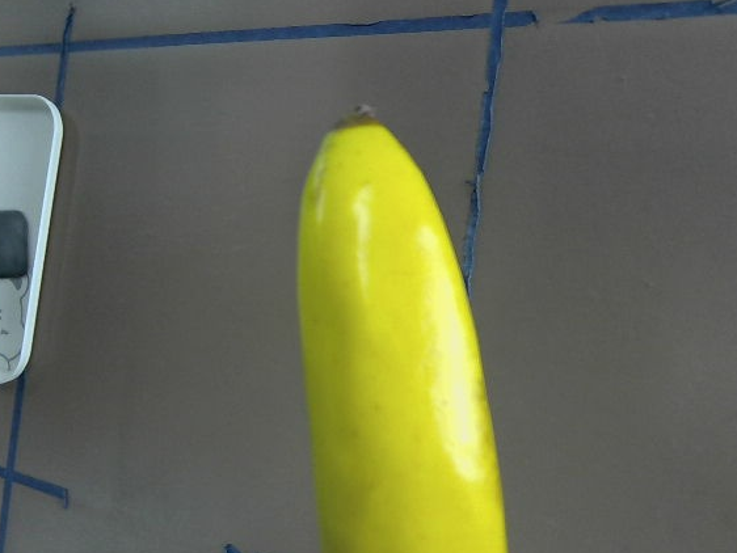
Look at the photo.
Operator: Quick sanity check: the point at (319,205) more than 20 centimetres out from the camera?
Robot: No.
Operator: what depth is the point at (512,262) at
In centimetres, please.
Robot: Depth: 39.0 centimetres.
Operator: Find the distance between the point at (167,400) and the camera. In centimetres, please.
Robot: 48.8 centimetres.
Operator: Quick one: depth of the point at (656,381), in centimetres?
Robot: It's 35.5 centimetres away.
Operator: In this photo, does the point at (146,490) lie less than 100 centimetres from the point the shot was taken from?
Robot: Yes.
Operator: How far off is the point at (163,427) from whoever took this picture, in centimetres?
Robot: Looks like 48.8 centimetres.
